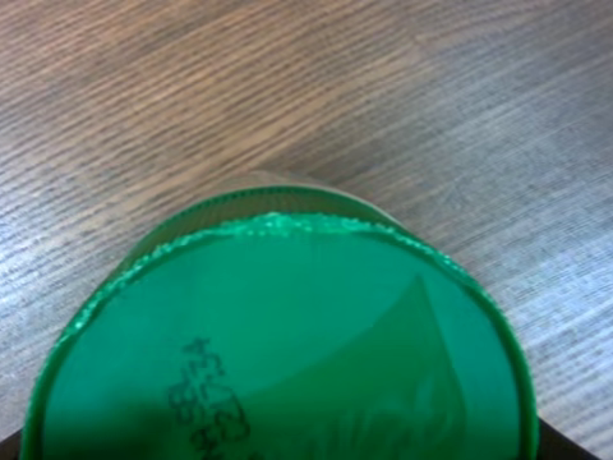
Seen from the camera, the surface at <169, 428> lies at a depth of 63 mm.
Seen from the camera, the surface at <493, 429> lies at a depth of 65 mm.
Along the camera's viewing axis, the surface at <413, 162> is 161 mm out.
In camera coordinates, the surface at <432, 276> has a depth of 64 mm.
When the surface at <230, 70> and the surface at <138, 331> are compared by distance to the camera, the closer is the surface at <138, 331>.
